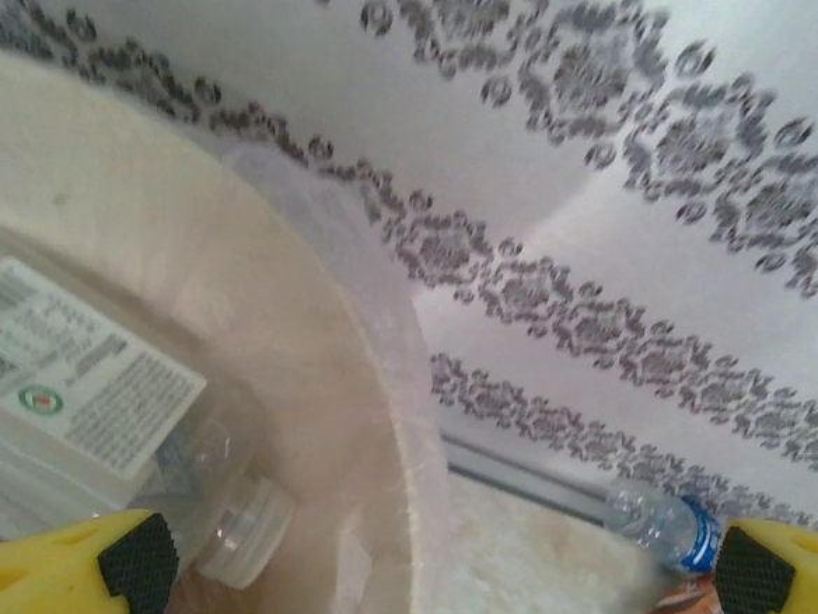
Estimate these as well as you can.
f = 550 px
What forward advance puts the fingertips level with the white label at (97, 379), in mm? 98 millimeters
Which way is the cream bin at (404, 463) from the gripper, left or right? left
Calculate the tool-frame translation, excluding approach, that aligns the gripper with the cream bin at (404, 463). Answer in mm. 11 millimeters to the left, 27 millimeters down
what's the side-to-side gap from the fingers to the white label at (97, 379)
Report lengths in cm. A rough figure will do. 12 centimeters to the left
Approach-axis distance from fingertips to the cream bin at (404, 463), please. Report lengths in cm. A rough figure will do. 6 centimeters
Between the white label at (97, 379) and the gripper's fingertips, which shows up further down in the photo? the gripper's fingertips
